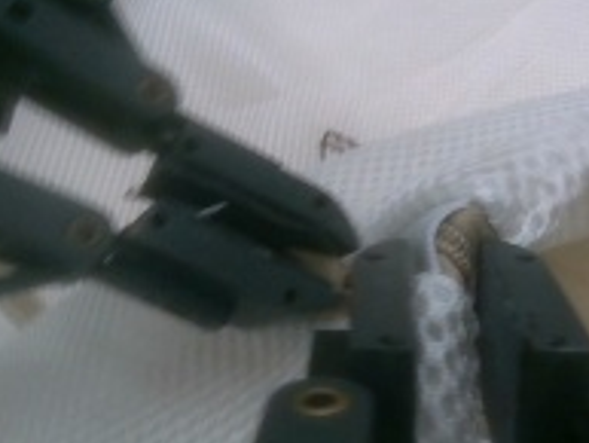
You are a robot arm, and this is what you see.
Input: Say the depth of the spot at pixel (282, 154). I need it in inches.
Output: 12.1
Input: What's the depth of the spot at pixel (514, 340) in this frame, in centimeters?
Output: 7.4
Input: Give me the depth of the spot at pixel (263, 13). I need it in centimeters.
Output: 36.9
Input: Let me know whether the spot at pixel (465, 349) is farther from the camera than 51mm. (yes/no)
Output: Yes
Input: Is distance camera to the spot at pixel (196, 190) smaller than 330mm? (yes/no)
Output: Yes
